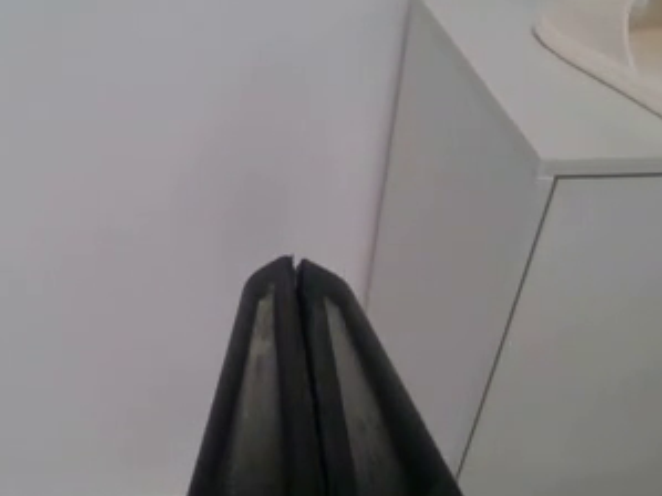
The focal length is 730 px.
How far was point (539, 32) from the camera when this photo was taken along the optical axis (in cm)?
46.2

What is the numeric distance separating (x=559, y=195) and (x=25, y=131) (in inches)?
16.09

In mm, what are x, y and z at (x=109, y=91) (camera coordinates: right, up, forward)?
(-175, 122, 551)

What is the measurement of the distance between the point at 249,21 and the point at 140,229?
0.202 m

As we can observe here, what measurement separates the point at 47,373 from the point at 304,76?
0.394 metres

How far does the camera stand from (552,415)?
455 millimetres

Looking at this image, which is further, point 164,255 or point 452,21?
point 164,255

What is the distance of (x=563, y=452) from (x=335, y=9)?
35.4 cm

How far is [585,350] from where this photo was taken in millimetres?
424

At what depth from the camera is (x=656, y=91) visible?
380 millimetres

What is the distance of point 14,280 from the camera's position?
62.6cm

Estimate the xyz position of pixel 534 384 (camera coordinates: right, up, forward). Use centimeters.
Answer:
(11.7, -8.1, 43.3)

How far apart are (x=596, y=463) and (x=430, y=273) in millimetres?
172

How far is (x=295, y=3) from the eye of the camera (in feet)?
1.789

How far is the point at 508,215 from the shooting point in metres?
0.385

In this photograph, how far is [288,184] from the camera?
24.63 inches

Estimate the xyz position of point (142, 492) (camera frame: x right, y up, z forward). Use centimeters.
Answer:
(-23.3, -30.0, 83.3)

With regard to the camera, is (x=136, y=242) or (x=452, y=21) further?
(x=136, y=242)

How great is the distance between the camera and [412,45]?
1.792 feet

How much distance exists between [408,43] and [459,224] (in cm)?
17.1
